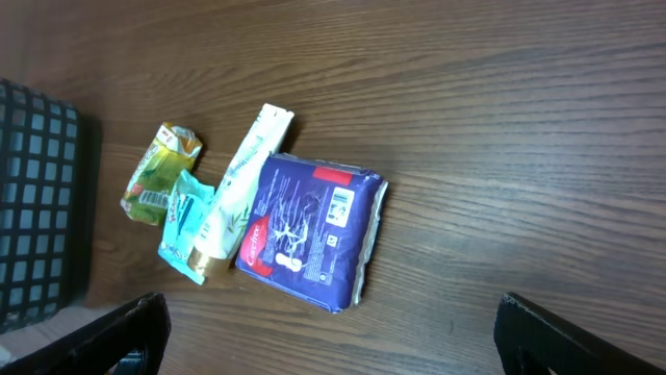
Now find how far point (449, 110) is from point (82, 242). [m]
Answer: 0.609 meters
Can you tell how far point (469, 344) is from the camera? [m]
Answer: 0.292 meters
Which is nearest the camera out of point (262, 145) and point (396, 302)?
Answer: point (396, 302)
